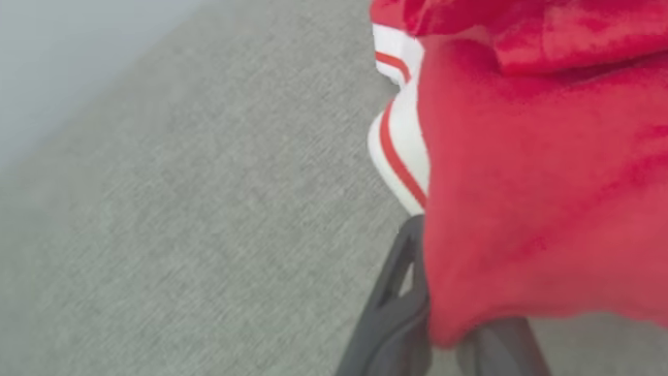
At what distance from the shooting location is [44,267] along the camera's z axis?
0.843 feet

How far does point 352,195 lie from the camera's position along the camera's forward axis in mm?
208

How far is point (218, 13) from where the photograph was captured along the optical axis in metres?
0.304

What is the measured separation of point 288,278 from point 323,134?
0.064 metres

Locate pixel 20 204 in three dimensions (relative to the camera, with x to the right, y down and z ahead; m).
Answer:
(-0.151, 0.008, 0.288)

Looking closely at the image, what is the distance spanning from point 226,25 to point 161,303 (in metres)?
0.153

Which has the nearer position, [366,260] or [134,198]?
[366,260]

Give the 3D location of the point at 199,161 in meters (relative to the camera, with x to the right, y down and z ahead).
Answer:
(-0.058, -0.012, 0.248)

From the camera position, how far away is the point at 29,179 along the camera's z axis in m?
0.294

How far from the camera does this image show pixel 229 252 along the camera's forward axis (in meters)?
0.218

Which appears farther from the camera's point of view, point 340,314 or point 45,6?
point 45,6

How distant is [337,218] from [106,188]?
0.121m

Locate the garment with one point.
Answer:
[631,96]

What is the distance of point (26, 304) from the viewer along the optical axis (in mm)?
250

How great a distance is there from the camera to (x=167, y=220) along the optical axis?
239 mm

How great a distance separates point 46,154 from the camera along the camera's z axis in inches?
11.80

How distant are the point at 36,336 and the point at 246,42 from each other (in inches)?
6.34

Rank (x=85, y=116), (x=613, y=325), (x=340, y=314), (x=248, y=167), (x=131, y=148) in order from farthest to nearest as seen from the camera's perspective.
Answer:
1. (x=85, y=116)
2. (x=131, y=148)
3. (x=248, y=167)
4. (x=340, y=314)
5. (x=613, y=325)
